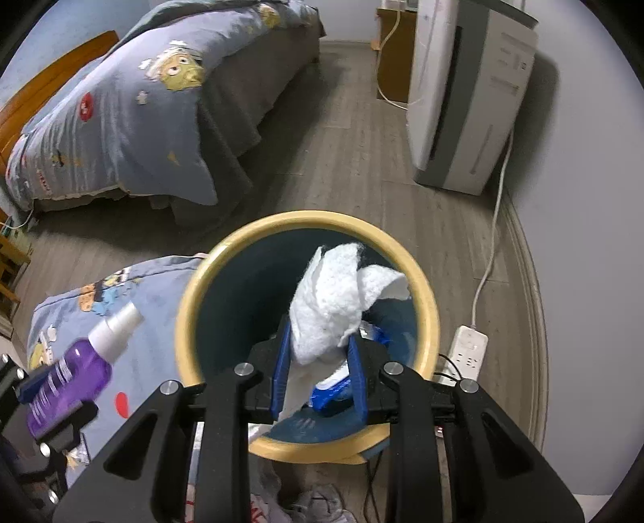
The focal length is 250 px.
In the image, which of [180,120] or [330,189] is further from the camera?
[330,189]

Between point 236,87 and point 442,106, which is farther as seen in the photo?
point 236,87

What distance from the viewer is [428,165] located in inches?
23.94

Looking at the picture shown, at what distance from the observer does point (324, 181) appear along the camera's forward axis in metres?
0.695

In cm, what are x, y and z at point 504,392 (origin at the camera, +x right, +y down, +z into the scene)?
(40.1, 27.9, 36.5)

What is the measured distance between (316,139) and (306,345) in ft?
2.825

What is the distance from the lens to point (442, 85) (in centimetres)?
40.3

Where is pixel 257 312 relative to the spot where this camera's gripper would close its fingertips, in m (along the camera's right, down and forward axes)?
(-0.092, 0.037, 0.227)

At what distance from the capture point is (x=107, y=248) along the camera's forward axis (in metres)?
0.630

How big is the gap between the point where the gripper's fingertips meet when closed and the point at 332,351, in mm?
28

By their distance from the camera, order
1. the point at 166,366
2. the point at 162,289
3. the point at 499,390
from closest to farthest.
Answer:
the point at 166,366
the point at 162,289
the point at 499,390

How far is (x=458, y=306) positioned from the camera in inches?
18.95

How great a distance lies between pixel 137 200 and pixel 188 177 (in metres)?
0.552

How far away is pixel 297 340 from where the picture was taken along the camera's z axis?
101 millimetres

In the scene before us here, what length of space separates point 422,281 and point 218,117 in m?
0.562

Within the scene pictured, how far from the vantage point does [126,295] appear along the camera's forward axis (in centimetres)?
26.5

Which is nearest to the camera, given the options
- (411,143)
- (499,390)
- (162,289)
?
(162,289)

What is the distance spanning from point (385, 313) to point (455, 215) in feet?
1.526

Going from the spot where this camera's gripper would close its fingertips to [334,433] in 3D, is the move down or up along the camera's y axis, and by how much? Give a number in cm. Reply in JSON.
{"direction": "down", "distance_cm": 12.0}

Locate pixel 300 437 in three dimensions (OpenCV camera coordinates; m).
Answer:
(-0.017, 0.158, 0.184)

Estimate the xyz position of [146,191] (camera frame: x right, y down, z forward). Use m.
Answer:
(-0.381, -0.160, 0.434)

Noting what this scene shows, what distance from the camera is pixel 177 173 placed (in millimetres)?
395

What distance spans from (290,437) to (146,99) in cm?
53.1

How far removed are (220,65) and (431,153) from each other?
58.9 centimetres

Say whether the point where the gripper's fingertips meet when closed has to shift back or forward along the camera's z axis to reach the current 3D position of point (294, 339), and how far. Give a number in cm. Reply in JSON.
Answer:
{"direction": "back", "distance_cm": 2.8}

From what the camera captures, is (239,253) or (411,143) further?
(411,143)

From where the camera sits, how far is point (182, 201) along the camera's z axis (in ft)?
1.741
